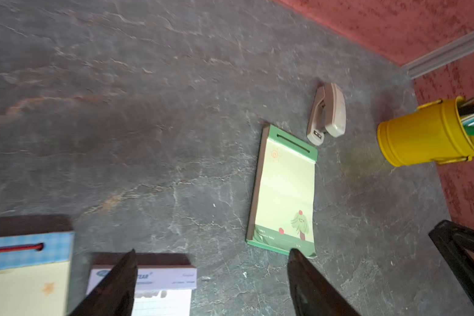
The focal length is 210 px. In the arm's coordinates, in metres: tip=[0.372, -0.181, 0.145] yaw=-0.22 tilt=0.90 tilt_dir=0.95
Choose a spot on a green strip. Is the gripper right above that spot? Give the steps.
Green strip: pixel (280, 136)
Where the gripper would land: (156, 239)
Gap right in the image: about 0.156 m
Gap up in the image: about 0.121 m
Image right, in the arm's axes = (cos(yaw), sin(yaw)) = (cos(-0.22), sin(-0.22)) = (0.976, -0.218)
Image up, in the arm's axes = (-sin(yaw), cos(yaw)) = (0.218, 0.976)
Move = gap right * image right + gap up * image up = 0.156 * (0.976, -0.218) + 0.121 * (0.218, 0.976) = (0.179, 0.084) m
New position = tip + move = (0.372, -0.181) + (0.179, 0.084) = (0.551, -0.097) m
Length of the move = sqrt(0.179^2 + 0.084^2) = 0.198 m
Lined up (within 0.02 m)? 0.198 >= 0.02, so no
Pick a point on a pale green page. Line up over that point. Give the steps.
Pale green page: pixel (286, 190)
Where the gripper would land: (156, 239)
Gap right in the image: about 0.162 m
Gap up in the image: about 0.052 m
Image right, in the arm's axes = (cos(yaw), sin(yaw)) = (cos(-0.22), sin(-0.22)) = (0.976, -0.218)
Image up, in the arm's axes = (-sin(yaw), cos(yaw)) = (0.218, 0.976)
Move = gap right * image right + gap up * image up = 0.162 * (0.976, -0.218) + 0.052 * (0.218, 0.976) = (0.169, 0.015) m
New position = tip + move = (0.372, -0.181) + (0.169, 0.015) = (0.541, -0.166) m
Length of the move = sqrt(0.169^2 + 0.015^2) = 0.170 m
Lined up already (within 0.02 m)? 0.170 >= 0.02, so no
